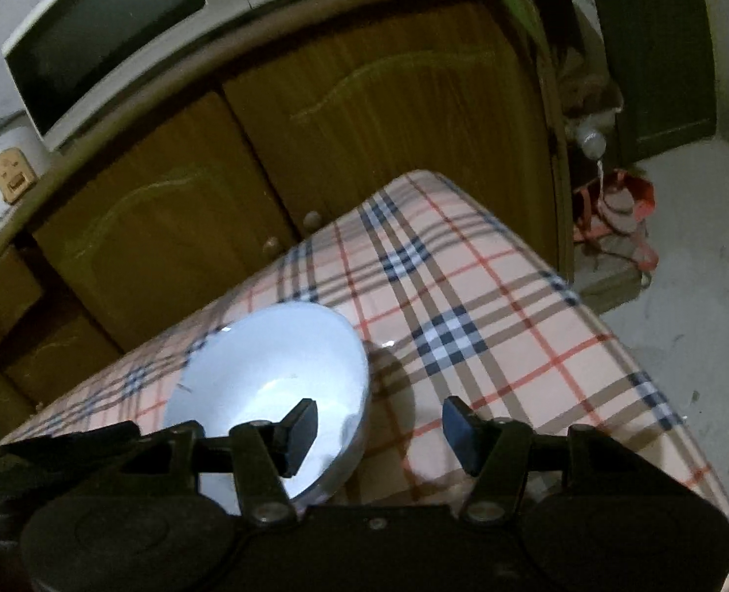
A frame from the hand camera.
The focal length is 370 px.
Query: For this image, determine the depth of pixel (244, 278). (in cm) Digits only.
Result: 48.4
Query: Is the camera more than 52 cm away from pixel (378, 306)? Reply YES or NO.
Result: NO
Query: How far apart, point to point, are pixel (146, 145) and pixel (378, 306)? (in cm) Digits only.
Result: 34.1
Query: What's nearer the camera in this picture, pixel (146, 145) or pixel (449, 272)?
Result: pixel (449, 272)
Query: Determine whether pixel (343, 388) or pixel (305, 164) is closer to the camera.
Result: pixel (343, 388)
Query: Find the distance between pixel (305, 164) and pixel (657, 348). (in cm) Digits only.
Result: 74.2
